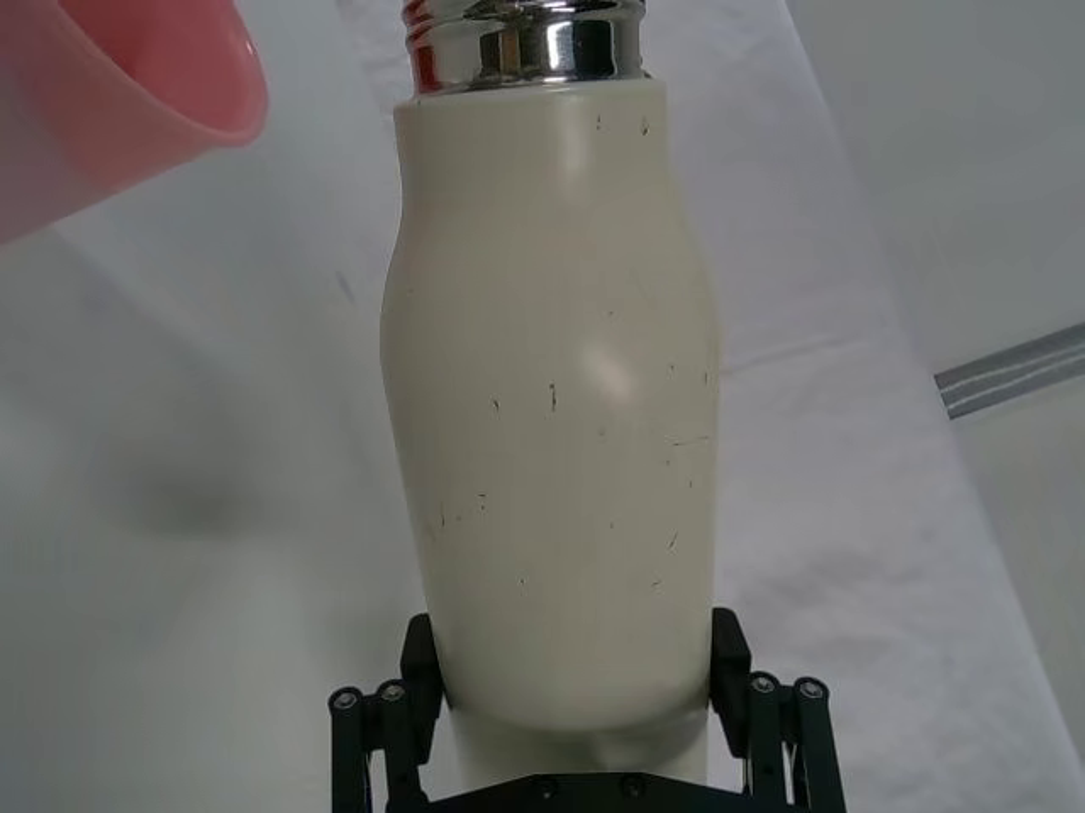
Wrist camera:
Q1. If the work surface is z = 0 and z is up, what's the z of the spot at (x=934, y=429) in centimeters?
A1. About 29.7 centimetres

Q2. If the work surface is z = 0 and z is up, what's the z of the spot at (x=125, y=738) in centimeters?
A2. About 0.0 centimetres

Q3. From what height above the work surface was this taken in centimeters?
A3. About 15.8 centimetres

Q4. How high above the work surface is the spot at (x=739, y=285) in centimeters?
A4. About 20.3 centimetres

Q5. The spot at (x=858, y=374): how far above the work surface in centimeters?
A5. About 26.0 centimetres

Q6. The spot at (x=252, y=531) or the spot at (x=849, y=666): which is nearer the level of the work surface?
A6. The spot at (x=252, y=531)

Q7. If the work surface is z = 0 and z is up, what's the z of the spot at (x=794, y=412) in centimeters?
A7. About 20.6 centimetres

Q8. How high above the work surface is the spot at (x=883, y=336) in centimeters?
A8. About 28.7 centimetres

